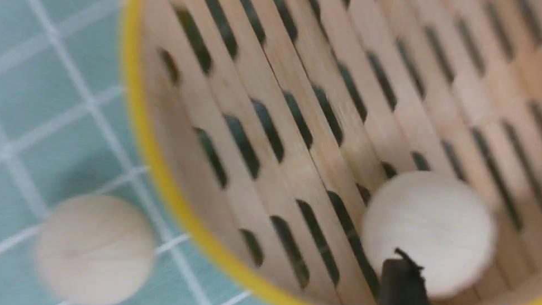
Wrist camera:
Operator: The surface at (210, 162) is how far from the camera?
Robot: 21.9 cm
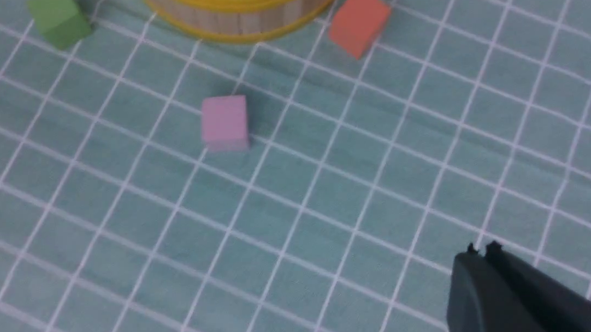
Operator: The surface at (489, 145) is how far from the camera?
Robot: 41.8 cm
